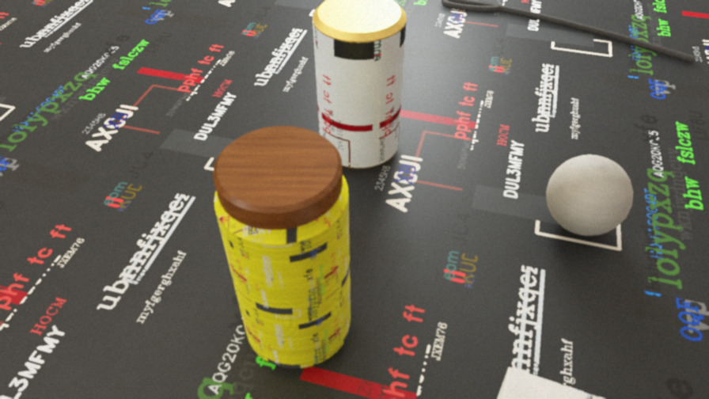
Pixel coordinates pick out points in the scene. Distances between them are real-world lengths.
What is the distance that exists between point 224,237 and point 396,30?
7.75 inches

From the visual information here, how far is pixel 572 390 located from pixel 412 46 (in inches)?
16.65

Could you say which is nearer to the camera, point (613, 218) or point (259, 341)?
point (259, 341)

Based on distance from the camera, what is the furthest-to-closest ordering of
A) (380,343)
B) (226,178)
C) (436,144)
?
(436,144) > (380,343) > (226,178)

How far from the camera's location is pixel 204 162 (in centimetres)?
48.1

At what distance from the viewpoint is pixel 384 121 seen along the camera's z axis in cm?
44.3

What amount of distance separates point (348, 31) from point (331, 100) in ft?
0.192

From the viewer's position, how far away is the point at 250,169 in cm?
27.0

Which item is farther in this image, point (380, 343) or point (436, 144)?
point (436, 144)

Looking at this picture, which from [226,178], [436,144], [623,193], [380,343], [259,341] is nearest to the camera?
[226,178]

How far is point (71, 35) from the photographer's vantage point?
2.056 feet

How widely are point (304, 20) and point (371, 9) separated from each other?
0.253m

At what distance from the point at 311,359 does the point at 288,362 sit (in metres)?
0.013

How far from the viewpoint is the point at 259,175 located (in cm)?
26.7

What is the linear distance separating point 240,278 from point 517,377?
0.142m

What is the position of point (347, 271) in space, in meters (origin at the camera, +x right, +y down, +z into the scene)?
(-0.004, 0.040, 0.319)

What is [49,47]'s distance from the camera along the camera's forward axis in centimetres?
60.9

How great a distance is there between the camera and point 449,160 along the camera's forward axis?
1.579 feet

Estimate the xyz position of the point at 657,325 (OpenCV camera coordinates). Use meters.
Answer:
(0.192, 0.080, 0.369)

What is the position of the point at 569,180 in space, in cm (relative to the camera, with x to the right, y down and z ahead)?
(14.5, -1.3, 39.4)

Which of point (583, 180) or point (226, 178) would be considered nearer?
point (226, 178)

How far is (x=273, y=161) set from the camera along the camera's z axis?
274 mm

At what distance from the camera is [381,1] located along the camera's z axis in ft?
1.374
